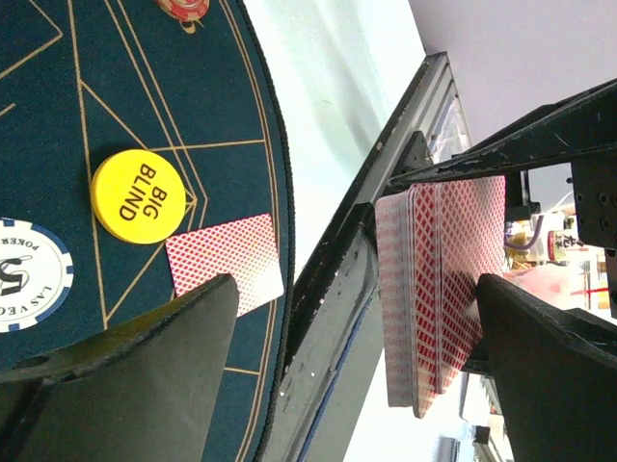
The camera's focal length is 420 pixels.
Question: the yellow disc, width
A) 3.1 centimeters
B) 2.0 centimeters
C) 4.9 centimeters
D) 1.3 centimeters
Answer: C

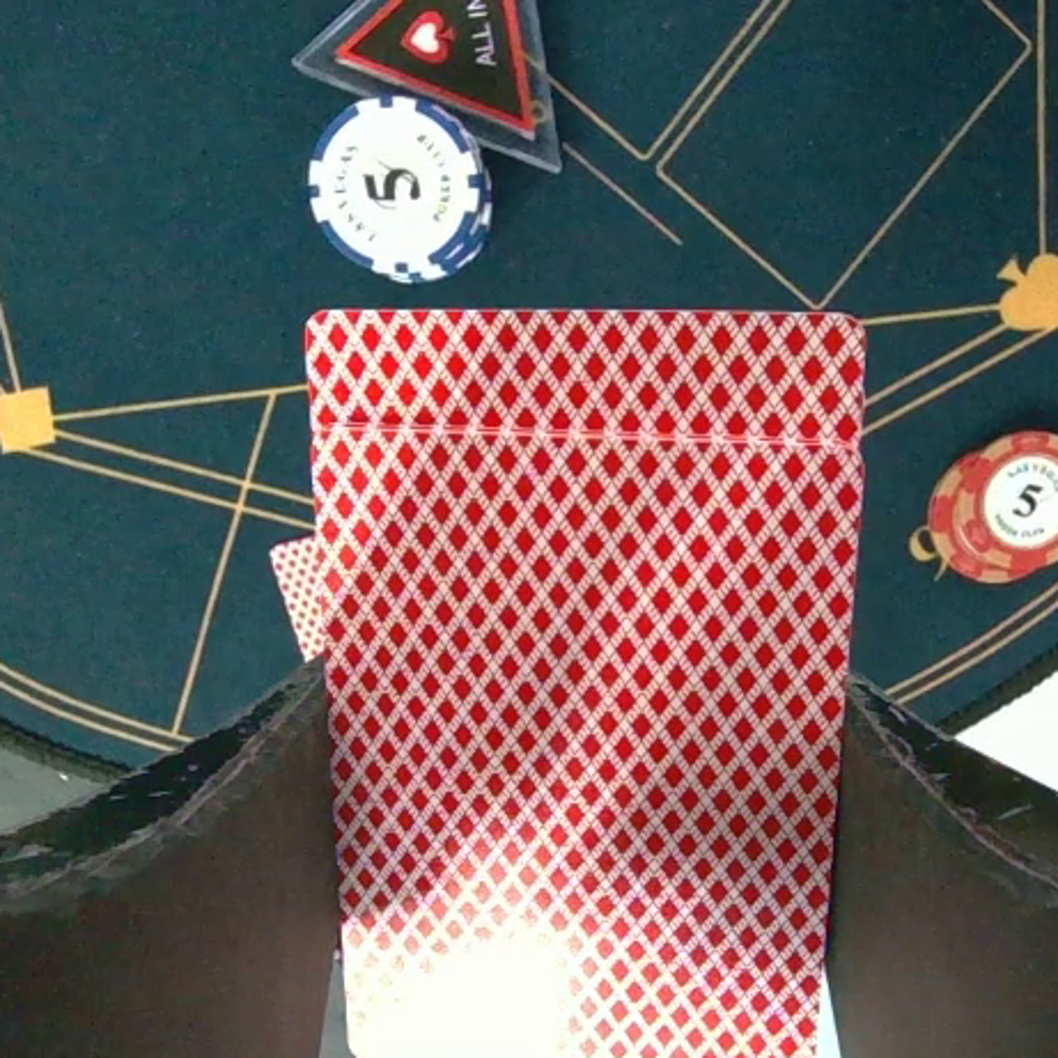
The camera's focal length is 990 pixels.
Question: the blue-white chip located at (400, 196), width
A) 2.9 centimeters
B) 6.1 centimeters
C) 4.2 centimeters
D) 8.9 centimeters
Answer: C

